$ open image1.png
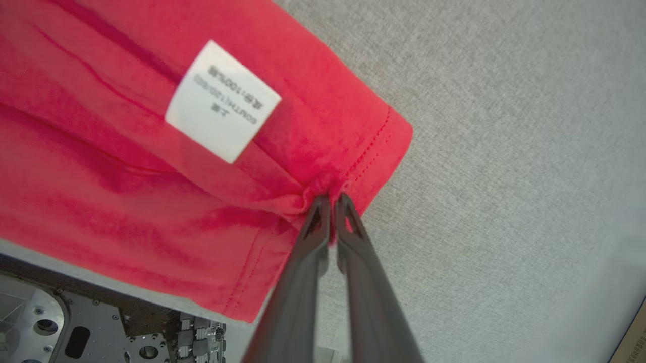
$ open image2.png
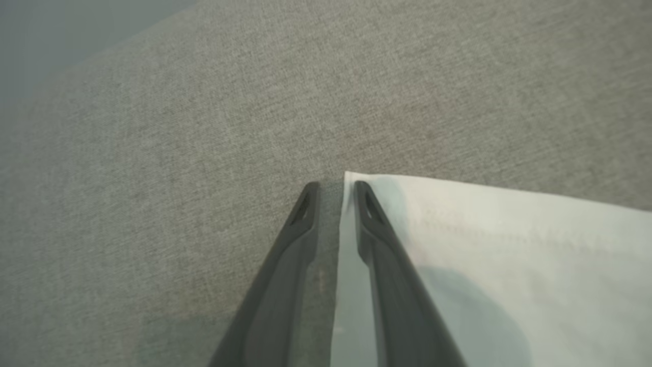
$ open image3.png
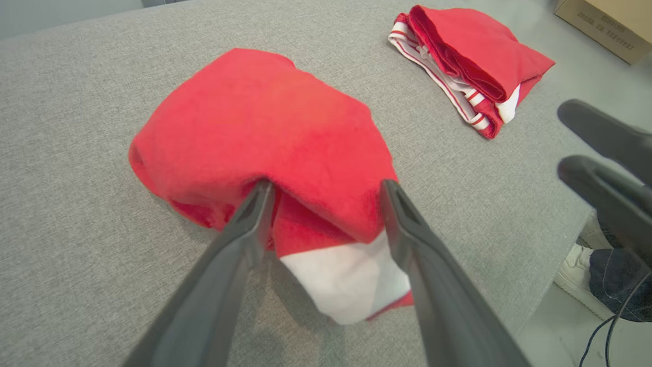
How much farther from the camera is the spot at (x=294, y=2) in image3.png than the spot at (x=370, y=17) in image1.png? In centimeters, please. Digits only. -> 23.3
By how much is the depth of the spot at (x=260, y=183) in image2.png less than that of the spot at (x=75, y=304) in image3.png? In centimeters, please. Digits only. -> 4.6
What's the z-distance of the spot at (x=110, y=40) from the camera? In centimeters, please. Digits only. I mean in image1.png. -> 7.7
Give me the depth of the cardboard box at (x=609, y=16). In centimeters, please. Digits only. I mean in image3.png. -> 145.5
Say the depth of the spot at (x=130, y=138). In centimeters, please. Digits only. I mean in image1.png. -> 8.6
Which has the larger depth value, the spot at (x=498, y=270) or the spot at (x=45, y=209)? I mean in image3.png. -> spot at (x=498, y=270)
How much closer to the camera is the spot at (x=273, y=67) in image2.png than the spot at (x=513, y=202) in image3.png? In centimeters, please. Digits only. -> 17.5
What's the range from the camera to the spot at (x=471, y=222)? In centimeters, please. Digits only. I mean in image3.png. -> 25.2
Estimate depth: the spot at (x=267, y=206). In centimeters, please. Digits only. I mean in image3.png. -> 9.5
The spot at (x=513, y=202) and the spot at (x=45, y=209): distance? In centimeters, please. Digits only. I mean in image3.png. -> 39.0
